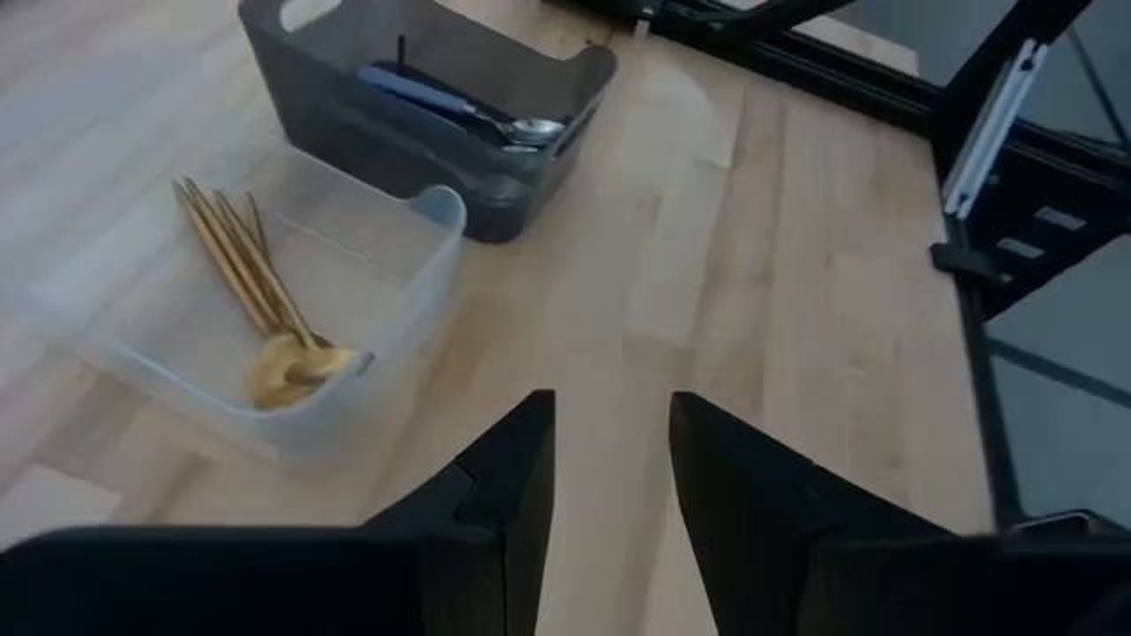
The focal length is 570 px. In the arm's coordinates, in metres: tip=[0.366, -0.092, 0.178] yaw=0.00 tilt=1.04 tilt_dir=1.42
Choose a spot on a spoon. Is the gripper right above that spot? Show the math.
Spoon: pixel (532, 131)
Where the gripper would land: (493, 617)
Offset right in the image ~ -0.004 m
Offset up in the image ~ 0.308 m
Image right, in the arm's axes = (cos(yaw), sin(yaw)) = (cos(0.00), sin(0.00)) = (1.000, 0.000)
Image up, in the arm's axes = (-sin(yaw), cos(yaw)) = (0.000, 1.000)
Move = offset right * image right + offset up * image up = -0.004 * (1.000, 0.000) + 0.308 * (0.000, 1.000) = (-0.004, 0.308) m
New position = tip + move = (0.366, -0.092) + (-0.004, 0.308) = (0.362, 0.216) m
Length of the move = sqrt((-0.004)**2 + 0.308**2) = 0.308 m
Lined up (within 0.02 m)? 0.308 >= 0.02, so no
